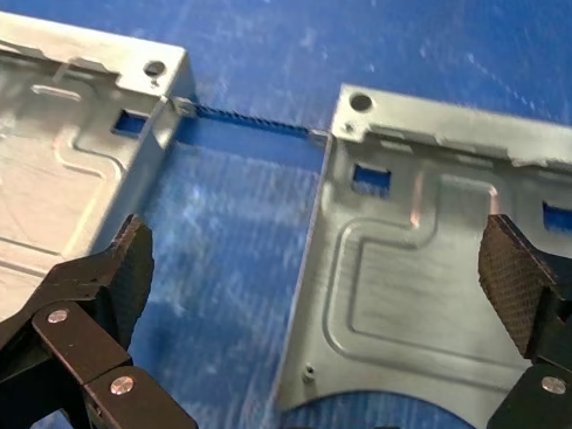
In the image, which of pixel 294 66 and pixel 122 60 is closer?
pixel 122 60

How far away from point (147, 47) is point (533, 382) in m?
0.167

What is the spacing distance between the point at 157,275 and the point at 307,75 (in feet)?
0.350

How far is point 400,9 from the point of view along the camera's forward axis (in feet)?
0.790

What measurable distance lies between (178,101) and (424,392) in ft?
0.428

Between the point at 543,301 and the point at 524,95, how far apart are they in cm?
13.5

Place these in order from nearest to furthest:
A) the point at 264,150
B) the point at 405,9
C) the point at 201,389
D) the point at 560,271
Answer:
the point at 560,271
the point at 201,389
the point at 264,150
the point at 405,9

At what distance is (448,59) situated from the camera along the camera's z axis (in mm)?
227

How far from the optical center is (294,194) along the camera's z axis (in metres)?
0.192

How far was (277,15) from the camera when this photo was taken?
0.236m

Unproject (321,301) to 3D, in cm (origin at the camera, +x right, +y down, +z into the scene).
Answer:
(1.2, 2.9, 17.1)

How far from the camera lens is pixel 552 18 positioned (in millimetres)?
243

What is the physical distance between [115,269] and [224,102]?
0.363 ft

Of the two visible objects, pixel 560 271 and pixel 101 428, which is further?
pixel 560 271

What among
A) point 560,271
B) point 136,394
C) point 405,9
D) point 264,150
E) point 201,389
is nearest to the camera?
point 136,394

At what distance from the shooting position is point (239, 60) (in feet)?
0.729

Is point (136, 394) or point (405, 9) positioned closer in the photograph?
point (136, 394)

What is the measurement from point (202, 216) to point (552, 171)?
0.129 metres

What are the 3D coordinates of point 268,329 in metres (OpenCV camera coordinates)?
(-0.006, 0.038, 0.169)

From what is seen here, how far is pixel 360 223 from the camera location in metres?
0.184

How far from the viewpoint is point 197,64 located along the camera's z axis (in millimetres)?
220

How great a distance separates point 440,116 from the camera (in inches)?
7.05

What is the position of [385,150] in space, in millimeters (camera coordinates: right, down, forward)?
(38, -25, 196)
